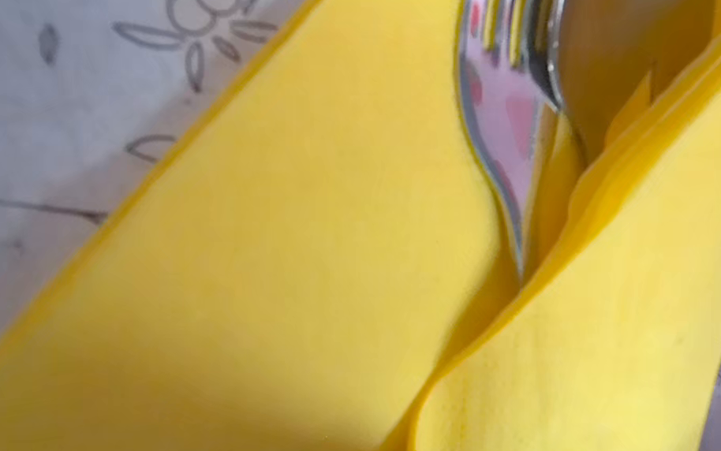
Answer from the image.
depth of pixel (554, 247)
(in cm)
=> About 8.9 cm
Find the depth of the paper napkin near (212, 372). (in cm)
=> About 7.1 cm
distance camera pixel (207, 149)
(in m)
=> About 0.065 m
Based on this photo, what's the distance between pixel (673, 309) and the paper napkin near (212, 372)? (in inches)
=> About 3.6 in
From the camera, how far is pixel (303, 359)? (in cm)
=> About 7.6 cm
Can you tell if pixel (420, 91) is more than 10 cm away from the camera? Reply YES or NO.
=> NO
